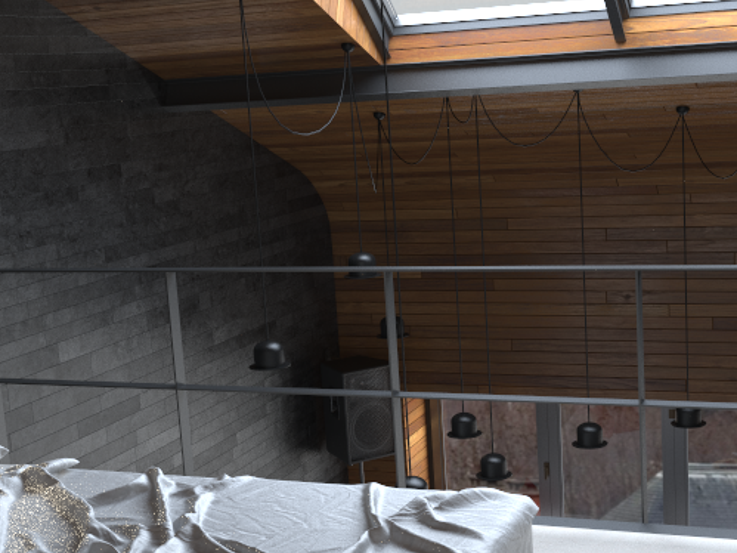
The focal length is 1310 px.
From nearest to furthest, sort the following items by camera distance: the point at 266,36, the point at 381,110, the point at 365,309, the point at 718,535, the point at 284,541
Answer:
the point at 284,541 < the point at 718,535 < the point at 266,36 < the point at 381,110 < the point at 365,309

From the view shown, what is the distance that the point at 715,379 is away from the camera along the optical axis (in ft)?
29.5

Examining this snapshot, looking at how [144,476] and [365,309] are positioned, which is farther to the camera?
[365,309]

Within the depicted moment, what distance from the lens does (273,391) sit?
5.09m

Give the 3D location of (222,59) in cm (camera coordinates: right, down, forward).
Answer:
(-81, -120, 736)

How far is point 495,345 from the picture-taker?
9583 millimetres

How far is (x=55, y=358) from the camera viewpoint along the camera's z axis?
22.2 ft

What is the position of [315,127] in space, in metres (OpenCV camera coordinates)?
(-0.34, -0.95, 8.44)

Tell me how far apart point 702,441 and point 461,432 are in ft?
9.00

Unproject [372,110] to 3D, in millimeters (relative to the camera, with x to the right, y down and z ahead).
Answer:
(28, -1006, 7999)

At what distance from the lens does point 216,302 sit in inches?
327

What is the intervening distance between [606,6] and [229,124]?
9.41ft

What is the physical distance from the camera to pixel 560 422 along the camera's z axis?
9.99 meters

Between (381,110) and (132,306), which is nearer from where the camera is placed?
(132,306)

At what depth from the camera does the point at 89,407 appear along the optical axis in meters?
7.04

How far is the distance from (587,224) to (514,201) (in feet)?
1.74

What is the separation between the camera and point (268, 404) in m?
8.97

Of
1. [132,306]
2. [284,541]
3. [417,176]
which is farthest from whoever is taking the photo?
[417,176]

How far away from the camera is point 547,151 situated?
336 inches

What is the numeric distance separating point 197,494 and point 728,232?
20.9 feet

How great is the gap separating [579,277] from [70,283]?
386 centimetres

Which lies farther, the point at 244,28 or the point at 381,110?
the point at 381,110

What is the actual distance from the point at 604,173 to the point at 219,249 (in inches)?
103
